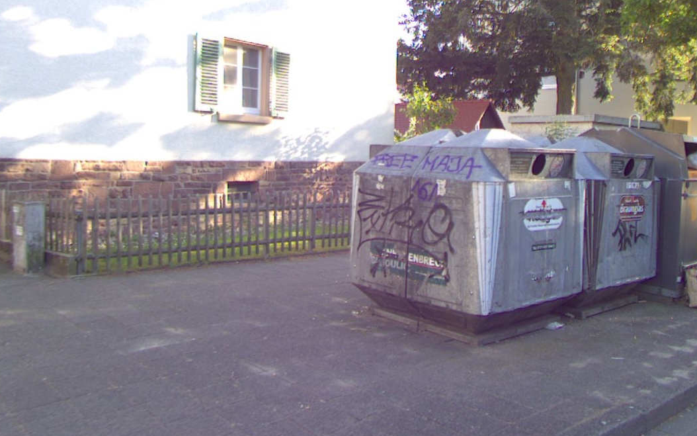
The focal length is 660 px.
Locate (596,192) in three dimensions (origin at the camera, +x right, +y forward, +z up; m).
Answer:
(2.20, 5.89, 0.23)

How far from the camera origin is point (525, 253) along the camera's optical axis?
5.13 metres

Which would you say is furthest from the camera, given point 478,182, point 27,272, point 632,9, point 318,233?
point 632,9

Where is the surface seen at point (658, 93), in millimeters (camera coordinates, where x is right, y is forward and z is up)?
(12653, 26811, 4906)

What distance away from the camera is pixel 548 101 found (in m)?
36.4

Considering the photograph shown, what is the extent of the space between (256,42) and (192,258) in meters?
5.61

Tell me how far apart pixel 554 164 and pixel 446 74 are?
2561 cm

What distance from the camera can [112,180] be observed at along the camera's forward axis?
34.0 ft

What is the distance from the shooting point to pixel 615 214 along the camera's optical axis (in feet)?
19.9

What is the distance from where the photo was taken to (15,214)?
7.05m

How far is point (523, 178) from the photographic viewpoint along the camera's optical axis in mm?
5078

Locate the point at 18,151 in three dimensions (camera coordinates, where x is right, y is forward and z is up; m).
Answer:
(-4.71, 9.22, 0.92)

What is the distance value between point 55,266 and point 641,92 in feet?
86.0

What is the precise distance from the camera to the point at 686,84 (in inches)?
1223

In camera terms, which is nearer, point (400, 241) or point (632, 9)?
point (400, 241)

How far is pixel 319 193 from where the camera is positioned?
9198 millimetres

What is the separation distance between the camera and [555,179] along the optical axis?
539 cm

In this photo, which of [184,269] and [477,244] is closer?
[477,244]

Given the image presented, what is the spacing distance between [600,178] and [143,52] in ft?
25.4

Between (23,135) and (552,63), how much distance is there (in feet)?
75.2

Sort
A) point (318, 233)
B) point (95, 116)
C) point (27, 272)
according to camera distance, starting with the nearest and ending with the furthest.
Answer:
point (27, 272) → point (318, 233) → point (95, 116)

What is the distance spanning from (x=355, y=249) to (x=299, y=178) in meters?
7.92

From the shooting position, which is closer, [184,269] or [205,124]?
[184,269]
